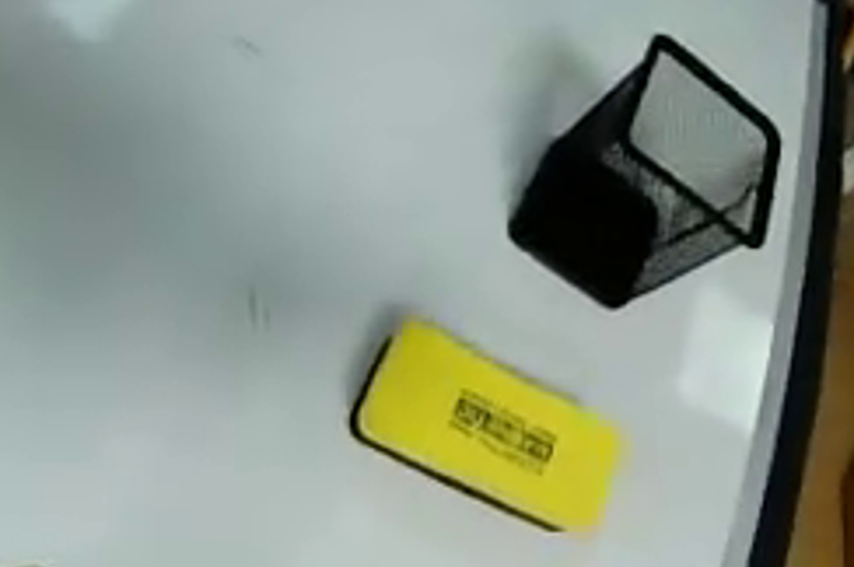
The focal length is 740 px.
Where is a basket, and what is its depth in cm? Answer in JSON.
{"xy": [656, 183], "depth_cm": 29.0}
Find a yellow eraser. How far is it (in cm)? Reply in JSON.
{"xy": [446, 411], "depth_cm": 28.1}
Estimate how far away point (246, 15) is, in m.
0.334
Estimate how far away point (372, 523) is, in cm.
27.7
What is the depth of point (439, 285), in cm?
32.8
